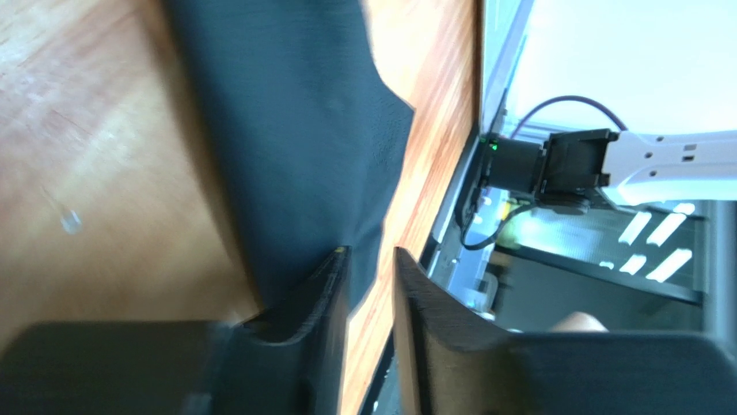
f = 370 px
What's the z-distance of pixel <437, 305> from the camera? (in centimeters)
8.8
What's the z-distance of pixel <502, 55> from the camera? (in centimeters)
43.8
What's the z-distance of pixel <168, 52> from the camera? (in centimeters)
7.8
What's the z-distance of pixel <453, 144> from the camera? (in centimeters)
34.0
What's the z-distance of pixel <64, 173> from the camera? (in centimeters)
6.7
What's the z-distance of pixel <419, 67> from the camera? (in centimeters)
21.4
